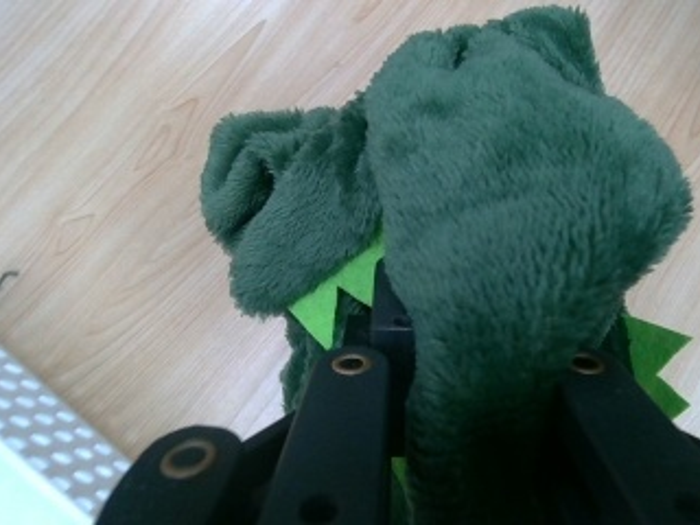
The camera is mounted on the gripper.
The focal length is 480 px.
depth to point (167, 423) (meters) = 0.27
point (372, 252) vs point (692, 379) closest = point (372, 252)
estimated depth of point (106, 346) (meters) = 0.29
measured distance point (167, 182) to point (692, 379) (meters) = 0.33
